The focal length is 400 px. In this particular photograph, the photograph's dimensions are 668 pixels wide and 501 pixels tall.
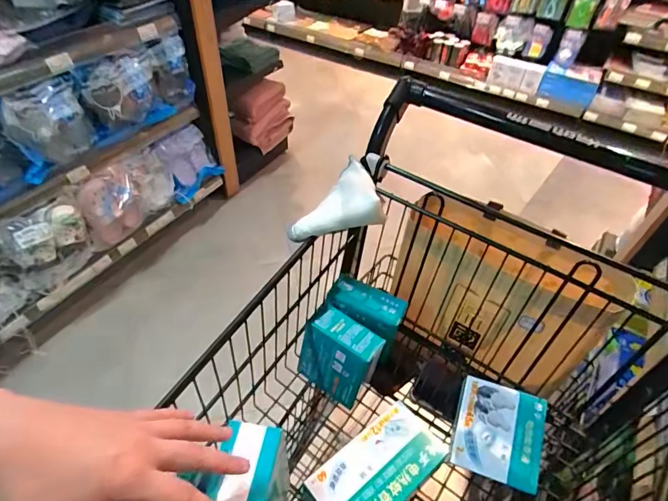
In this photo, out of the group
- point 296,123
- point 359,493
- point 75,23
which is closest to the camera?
point 359,493

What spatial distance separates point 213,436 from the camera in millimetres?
336

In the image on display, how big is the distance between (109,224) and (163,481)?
147.7 centimetres

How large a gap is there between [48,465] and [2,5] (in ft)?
4.236

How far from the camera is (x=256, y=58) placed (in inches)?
78.76

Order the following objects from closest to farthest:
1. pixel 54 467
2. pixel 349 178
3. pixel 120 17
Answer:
pixel 54 467
pixel 349 178
pixel 120 17

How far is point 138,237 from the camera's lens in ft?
5.293

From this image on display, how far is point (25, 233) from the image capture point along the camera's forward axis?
126.2 centimetres

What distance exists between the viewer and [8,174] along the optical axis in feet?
3.950

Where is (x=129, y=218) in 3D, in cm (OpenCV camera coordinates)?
(-79.6, -12.3, 157.4)

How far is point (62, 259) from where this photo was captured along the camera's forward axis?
139.2 cm

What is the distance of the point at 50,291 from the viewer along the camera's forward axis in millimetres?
1434

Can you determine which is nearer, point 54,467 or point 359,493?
point 54,467

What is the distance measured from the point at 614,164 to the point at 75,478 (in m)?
0.625

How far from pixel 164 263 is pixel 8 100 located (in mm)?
823

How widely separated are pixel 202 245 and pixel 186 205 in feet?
0.634

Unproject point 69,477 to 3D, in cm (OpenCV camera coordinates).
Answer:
(-16.5, 14.1, 25.2)

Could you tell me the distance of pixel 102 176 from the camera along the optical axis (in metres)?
1.456

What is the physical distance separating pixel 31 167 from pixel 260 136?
3.319 feet

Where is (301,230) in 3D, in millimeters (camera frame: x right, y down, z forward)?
(-43, -26, 527)

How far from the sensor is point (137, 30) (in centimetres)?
137.2

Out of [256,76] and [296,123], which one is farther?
[296,123]

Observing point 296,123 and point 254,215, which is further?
point 296,123
